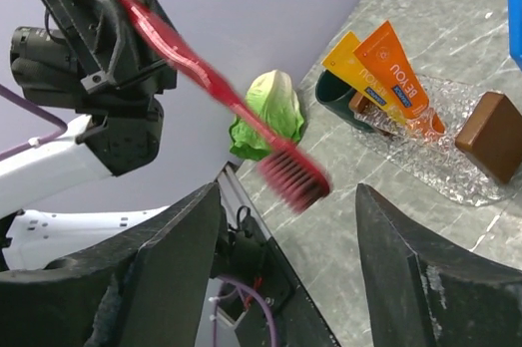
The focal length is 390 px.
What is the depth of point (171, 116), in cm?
76.3
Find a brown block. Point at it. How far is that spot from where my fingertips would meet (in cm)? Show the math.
Where the fingertips would meet: at (286, 192), depth ≈ 14.9 cm
Brown block: at (493, 136), depth ≈ 34.8 cm
Ahead = object depth − fingertip depth = 34.8 − 14.9 = 19.9 cm
Right of the fingertips ≈ 17.7 cm
Down from the fingertips ≈ -2.5 cm
Distance = √(ahead² + right² + down²) = √(19.9² + 17.7² + (-2.5)²) = 26.7 cm
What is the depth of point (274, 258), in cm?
57.8
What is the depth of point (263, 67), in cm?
80.0
